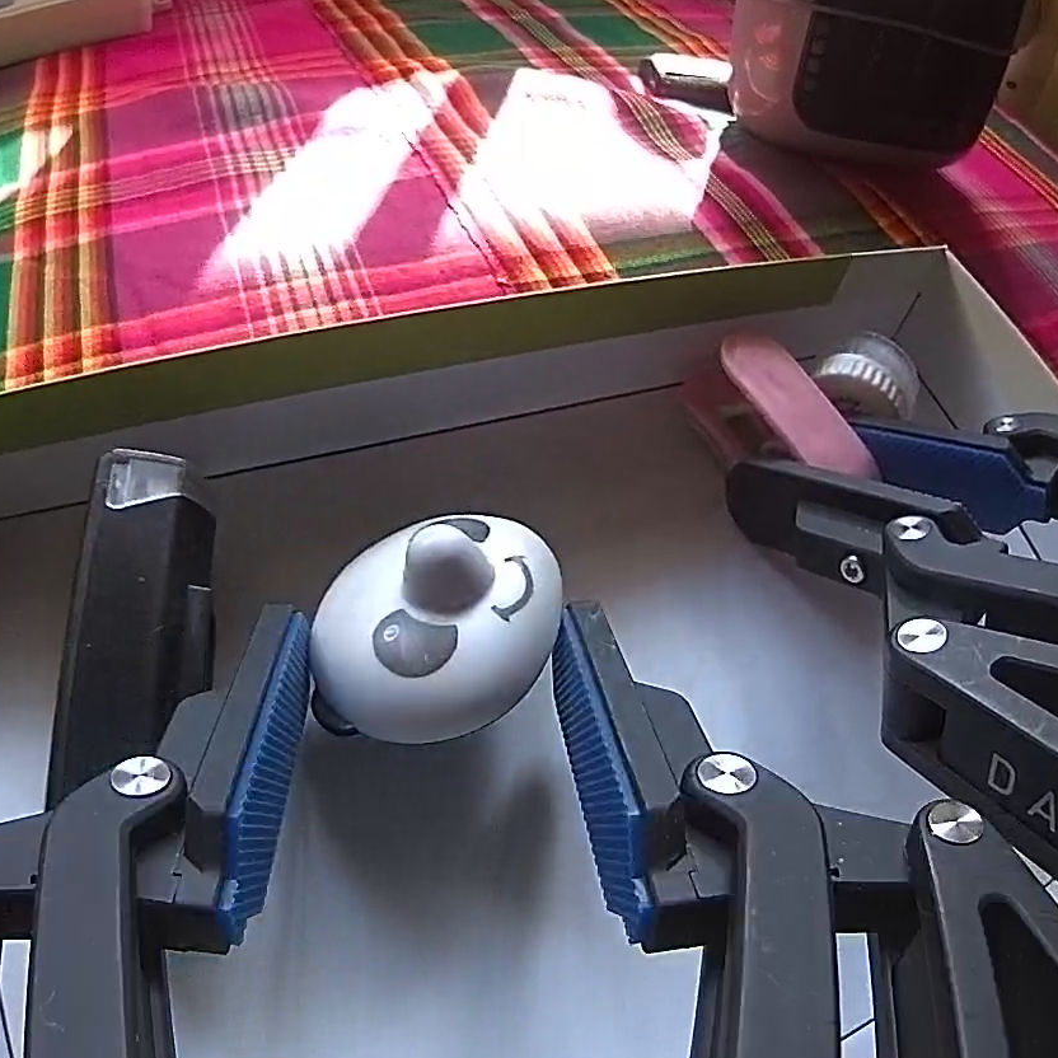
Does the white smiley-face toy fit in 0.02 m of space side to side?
No
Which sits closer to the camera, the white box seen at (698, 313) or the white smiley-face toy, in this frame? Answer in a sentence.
The white smiley-face toy is in front.
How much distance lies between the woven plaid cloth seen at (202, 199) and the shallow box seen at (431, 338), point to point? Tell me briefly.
0.109 m or so.
